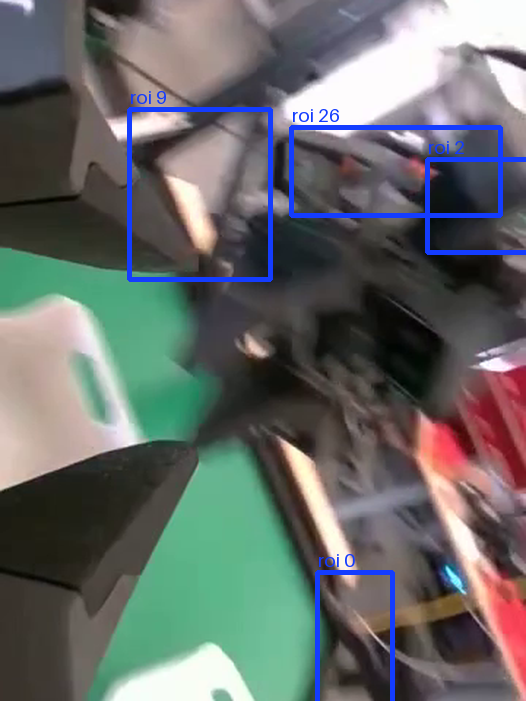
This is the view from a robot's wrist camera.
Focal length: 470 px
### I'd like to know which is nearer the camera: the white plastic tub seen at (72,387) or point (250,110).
the white plastic tub seen at (72,387)

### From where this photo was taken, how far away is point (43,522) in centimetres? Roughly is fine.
around 7 cm

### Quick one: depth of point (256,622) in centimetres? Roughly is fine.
around 52 cm

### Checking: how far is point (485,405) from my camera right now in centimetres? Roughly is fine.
around 359 cm

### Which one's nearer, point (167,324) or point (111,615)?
point (111,615)

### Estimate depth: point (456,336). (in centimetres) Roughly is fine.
around 22 cm

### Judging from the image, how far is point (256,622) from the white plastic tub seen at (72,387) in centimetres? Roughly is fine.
around 34 cm

